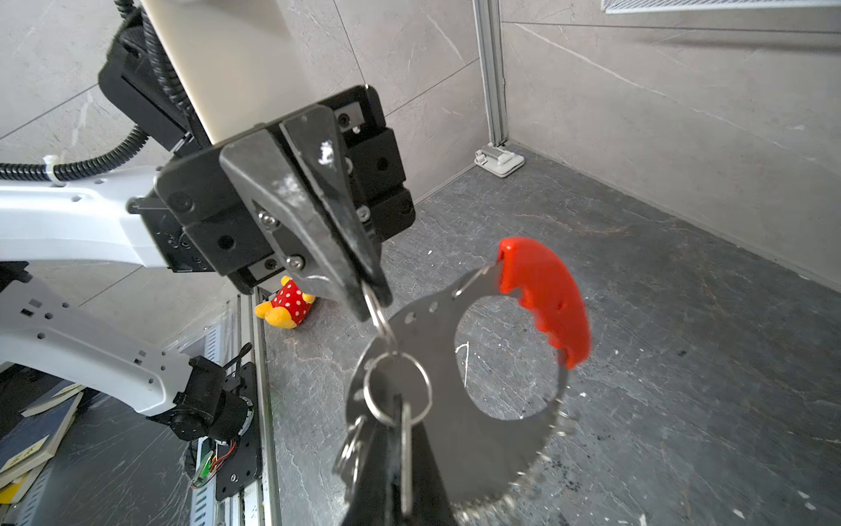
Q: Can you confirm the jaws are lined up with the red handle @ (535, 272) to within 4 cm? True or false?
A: false
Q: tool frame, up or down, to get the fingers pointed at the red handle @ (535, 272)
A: up
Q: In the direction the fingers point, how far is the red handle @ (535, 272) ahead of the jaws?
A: 4.0 cm
